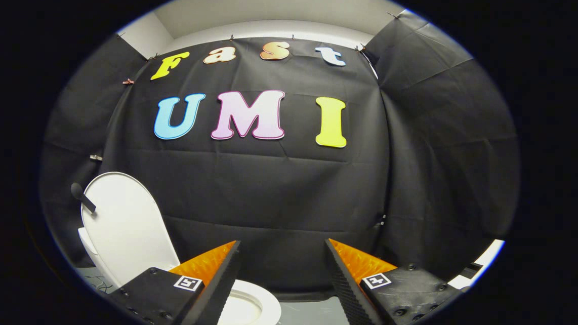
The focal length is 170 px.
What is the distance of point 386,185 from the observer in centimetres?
73.8

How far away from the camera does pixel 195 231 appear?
62.5 cm

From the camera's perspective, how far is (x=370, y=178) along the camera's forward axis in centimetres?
72.8

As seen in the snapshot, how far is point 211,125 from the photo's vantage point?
2.378 feet

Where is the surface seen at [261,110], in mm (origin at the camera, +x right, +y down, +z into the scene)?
(-128, -287, 745)

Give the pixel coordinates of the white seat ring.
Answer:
(266,303)

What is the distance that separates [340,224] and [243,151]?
57.7cm

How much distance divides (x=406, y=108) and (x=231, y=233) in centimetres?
109.5

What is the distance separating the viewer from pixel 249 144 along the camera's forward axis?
71.5cm

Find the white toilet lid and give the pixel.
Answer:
(124, 228)

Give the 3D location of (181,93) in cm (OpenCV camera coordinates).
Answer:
(-63.5, -49.9, 76.6)

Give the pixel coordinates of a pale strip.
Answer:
[482,262]

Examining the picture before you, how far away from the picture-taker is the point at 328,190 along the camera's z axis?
2.302ft

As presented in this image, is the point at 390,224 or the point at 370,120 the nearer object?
the point at 390,224

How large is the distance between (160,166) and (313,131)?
0.803 meters

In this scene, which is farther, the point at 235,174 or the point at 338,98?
the point at 338,98

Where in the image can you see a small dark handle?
(82, 196)

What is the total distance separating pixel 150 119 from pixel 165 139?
0.264 m

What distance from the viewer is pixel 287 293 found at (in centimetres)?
58.8

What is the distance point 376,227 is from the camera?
2.341ft
